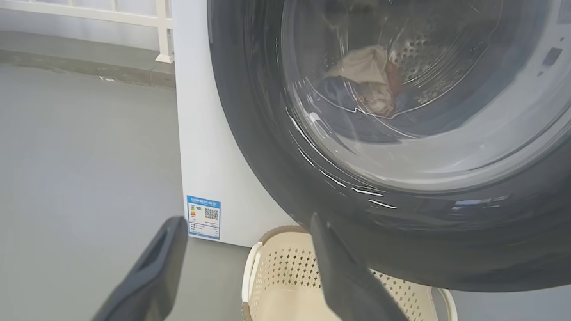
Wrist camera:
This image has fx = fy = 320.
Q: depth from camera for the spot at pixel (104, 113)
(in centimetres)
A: 96.8 cm
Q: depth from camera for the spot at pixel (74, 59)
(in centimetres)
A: 107.5 cm
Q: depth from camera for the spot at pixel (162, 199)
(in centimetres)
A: 71.1 cm
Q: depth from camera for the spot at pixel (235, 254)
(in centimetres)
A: 62.6 cm
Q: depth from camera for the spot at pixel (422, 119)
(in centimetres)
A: 48.4 cm
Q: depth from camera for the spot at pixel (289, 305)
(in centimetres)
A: 55.7 cm
